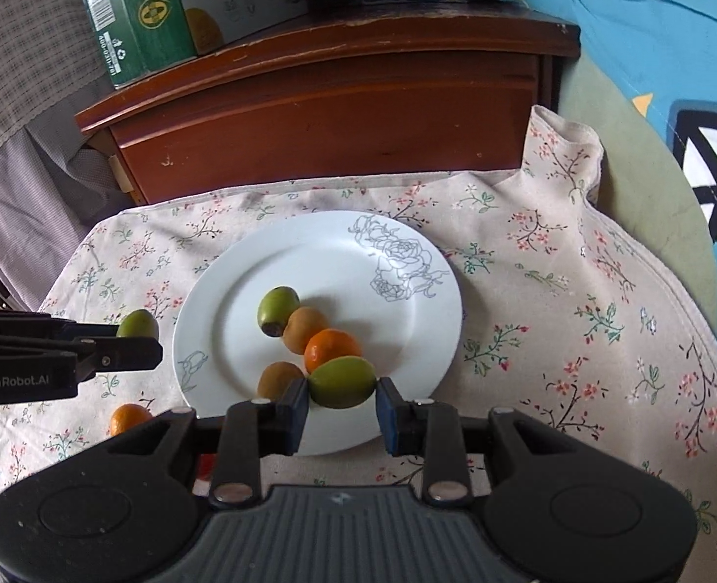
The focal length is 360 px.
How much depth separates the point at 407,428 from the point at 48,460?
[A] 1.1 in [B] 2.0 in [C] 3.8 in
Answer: C
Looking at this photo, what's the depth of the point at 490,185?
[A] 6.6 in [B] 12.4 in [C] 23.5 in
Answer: B
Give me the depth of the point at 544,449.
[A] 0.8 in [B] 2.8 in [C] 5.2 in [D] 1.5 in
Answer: B
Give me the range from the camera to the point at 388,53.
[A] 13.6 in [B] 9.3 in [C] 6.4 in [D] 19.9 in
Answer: B
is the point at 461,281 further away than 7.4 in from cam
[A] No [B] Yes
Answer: B
